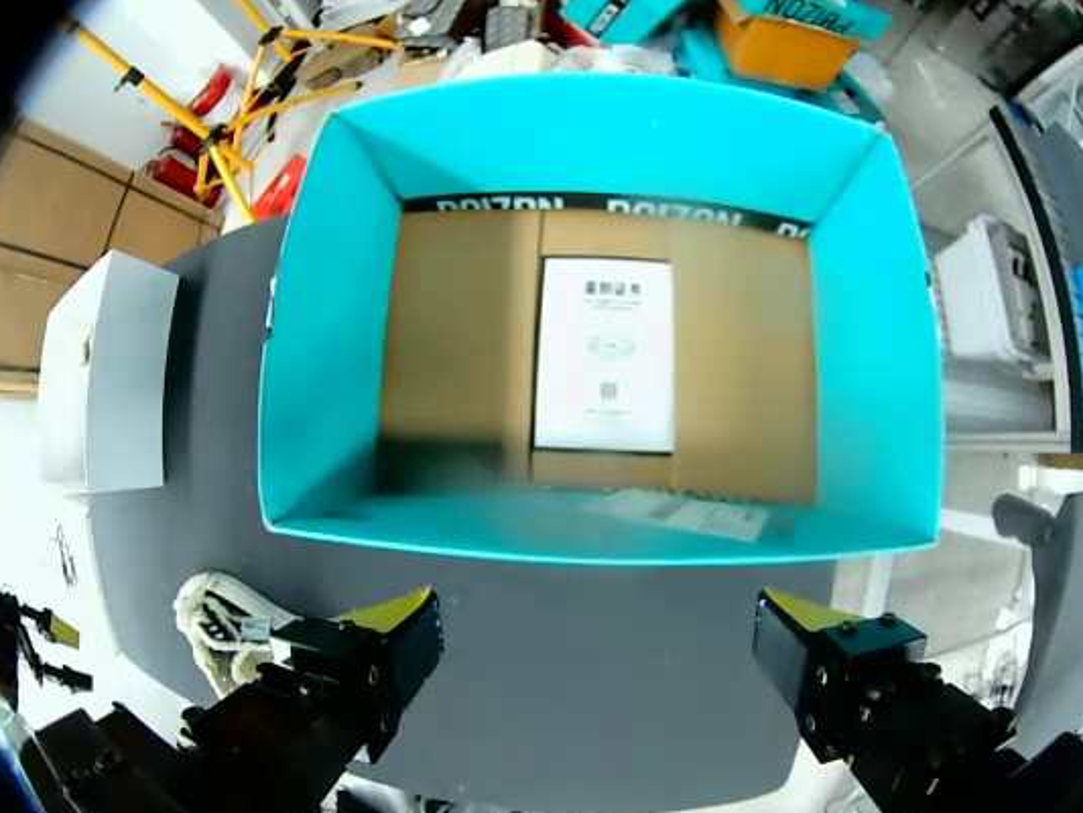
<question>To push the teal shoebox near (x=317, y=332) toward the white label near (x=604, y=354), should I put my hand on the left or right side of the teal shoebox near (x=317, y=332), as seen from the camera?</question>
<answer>Left</answer>
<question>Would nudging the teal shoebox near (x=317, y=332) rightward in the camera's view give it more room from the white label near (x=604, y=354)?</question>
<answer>No</answer>
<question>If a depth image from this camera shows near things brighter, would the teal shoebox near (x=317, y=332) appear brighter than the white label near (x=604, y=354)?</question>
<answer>Yes</answer>
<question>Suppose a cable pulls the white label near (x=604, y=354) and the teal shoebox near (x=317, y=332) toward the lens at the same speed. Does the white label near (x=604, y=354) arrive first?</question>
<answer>No</answer>
